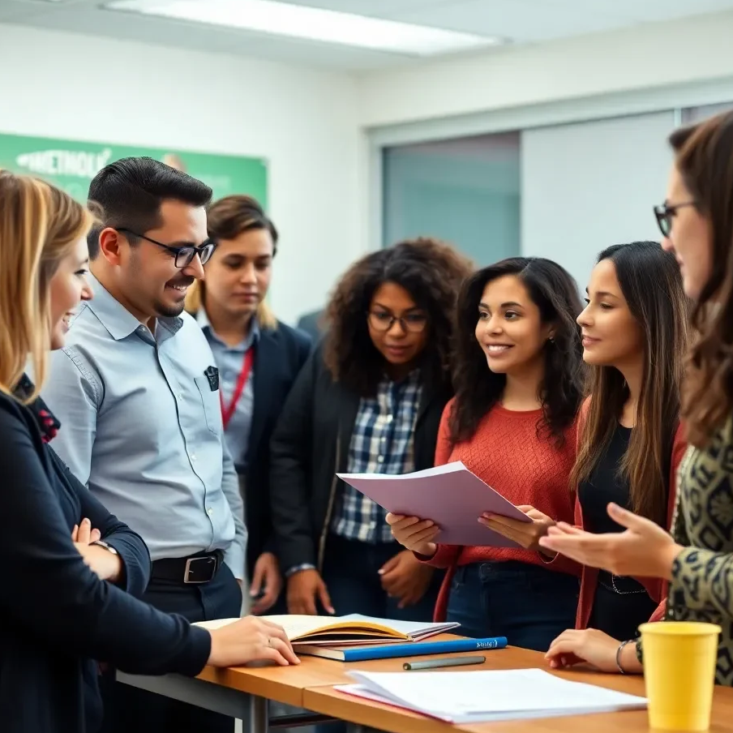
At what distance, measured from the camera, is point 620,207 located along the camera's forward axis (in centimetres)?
581

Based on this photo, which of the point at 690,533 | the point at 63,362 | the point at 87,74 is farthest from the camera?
the point at 87,74

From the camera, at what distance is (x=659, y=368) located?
257cm

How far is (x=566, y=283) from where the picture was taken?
3.18 m

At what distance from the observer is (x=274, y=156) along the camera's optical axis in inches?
256

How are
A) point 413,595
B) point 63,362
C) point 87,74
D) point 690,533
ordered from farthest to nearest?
1. point 87,74
2. point 413,595
3. point 63,362
4. point 690,533

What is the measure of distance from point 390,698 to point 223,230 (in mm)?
2103

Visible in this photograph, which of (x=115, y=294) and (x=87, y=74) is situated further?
(x=87, y=74)

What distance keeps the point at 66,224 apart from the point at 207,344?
52.9 inches

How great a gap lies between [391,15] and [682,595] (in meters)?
4.12

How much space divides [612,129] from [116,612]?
4499 mm

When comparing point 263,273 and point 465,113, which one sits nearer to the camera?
point 263,273

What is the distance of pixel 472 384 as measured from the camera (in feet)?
10.4

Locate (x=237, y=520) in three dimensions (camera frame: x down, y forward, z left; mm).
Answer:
(365, 3185, 307)

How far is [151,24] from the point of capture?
5660 mm

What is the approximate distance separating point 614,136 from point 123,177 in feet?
11.3

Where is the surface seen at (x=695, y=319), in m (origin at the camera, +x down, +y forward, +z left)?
(-0.06, 1.84, -0.45)

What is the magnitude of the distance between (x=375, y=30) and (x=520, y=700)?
4.43 meters

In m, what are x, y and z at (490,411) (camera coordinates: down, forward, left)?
(0.11, 3.15, -0.29)

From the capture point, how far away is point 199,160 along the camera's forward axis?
20.4 feet

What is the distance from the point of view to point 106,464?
269 cm

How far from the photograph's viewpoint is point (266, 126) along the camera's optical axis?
6.48 metres

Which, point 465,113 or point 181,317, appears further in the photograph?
point 465,113
